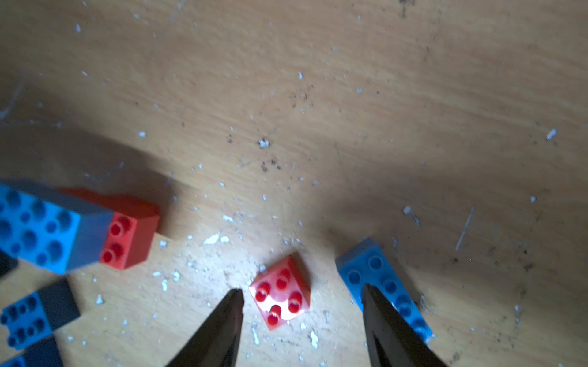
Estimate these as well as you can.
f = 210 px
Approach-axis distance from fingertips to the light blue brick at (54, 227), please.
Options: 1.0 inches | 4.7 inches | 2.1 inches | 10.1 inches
1.0 inches
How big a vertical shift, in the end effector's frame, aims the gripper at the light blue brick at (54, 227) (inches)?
up: 0.7 inches
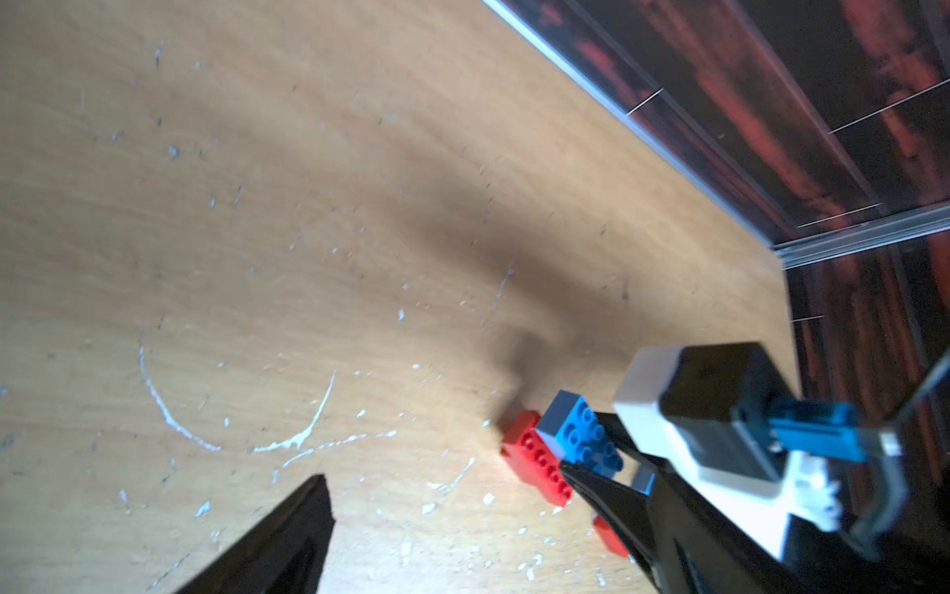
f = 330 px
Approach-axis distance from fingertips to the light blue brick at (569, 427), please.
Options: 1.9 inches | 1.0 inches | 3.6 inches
3.6 inches
